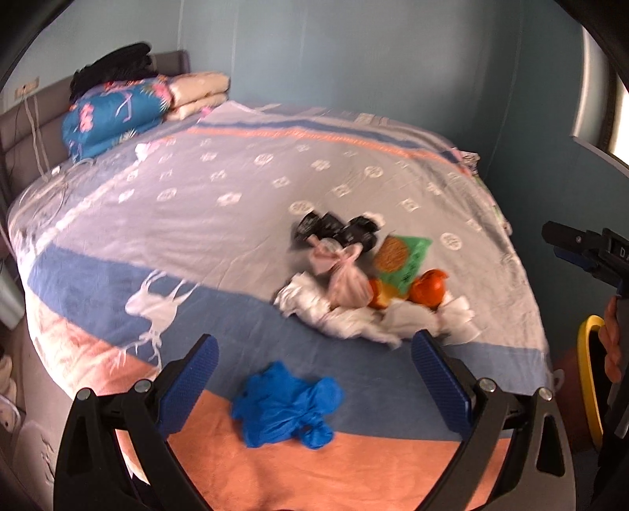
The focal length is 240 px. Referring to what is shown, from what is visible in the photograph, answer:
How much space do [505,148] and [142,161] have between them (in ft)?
6.177

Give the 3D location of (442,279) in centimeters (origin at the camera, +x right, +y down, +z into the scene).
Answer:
(16.8, 1.7, 28.9)

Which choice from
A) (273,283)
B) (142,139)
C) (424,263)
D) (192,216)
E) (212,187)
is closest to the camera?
(273,283)

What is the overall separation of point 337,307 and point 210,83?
1.871m

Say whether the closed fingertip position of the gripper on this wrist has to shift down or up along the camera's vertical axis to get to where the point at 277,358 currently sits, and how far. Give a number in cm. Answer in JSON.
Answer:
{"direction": "down", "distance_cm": 5.8}

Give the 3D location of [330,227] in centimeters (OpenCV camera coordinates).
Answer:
(2.3, -5.9, 36.1)

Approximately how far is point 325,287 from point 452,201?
1.383 feet

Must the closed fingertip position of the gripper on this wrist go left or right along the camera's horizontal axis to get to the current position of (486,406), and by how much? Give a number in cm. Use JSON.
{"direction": "right", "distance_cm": 5.4}

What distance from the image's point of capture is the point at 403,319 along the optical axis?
240 mm

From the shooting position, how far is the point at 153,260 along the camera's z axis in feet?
1.007

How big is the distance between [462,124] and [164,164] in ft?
5.584

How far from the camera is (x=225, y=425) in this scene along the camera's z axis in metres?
0.169

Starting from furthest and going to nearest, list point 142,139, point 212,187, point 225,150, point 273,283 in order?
1. point 142,139
2. point 225,150
3. point 212,187
4. point 273,283

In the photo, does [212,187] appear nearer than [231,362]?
No

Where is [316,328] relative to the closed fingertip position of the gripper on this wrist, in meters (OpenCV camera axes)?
(0.002, 0.033, 0.130)

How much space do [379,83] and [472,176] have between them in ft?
3.504

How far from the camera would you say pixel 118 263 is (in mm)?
294

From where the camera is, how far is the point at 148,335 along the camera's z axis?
0.216m

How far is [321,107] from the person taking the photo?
1440mm

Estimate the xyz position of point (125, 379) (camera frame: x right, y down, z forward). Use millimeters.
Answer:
(-196, 117, 172)

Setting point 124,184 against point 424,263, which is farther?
point 124,184

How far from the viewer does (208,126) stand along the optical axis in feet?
2.489

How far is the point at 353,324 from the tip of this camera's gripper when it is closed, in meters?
0.116

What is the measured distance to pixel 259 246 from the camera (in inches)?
14.15

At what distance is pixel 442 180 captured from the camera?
55.6 centimetres

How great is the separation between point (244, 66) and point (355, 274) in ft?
6.631

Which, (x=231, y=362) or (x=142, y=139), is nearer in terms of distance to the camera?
(x=231, y=362)
